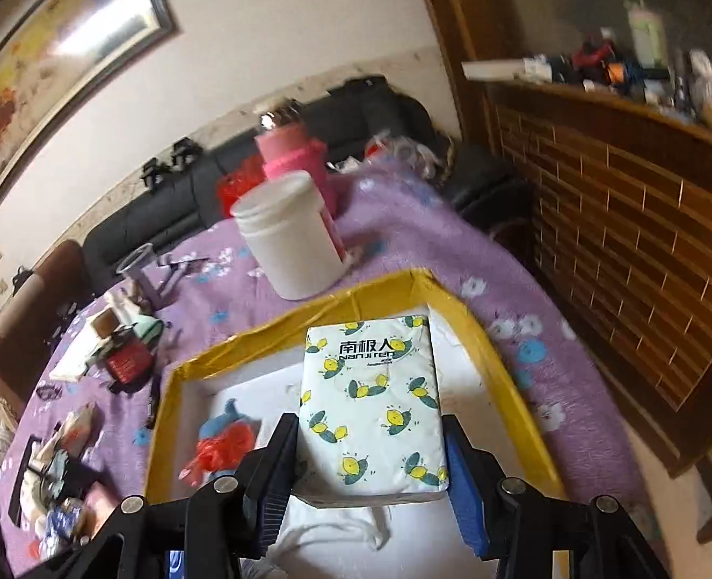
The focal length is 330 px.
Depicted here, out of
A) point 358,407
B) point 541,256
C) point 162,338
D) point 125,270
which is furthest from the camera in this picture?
point 541,256

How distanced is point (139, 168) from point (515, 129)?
1.743 metres

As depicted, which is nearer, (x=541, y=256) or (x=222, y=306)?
(x=222, y=306)

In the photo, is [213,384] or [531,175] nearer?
[213,384]

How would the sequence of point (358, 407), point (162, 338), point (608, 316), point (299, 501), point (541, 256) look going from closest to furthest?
point (358, 407)
point (299, 501)
point (162, 338)
point (608, 316)
point (541, 256)

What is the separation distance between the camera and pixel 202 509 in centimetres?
6.0

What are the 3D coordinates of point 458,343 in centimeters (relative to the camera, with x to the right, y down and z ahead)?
(7.0, 3.6, 21.5)

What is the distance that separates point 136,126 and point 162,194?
1.566 ft

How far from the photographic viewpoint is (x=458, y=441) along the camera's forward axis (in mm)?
93

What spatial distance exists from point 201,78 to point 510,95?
1.373 meters

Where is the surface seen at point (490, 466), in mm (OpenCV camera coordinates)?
(39, 50, 79)

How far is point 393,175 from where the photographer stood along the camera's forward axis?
459 mm

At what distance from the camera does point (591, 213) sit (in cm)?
67.8

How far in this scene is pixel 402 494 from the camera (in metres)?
0.088

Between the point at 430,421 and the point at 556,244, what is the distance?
1.031 meters

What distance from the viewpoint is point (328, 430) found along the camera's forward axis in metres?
0.105

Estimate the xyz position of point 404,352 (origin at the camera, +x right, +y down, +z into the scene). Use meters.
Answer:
(0.018, 0.024, 0.123)

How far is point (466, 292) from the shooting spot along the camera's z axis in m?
0.247

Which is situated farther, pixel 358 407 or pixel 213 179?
pixel 213 179

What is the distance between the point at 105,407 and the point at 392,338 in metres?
0.382

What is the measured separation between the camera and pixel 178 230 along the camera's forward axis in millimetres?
1375

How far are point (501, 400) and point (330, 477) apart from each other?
0.345 ft
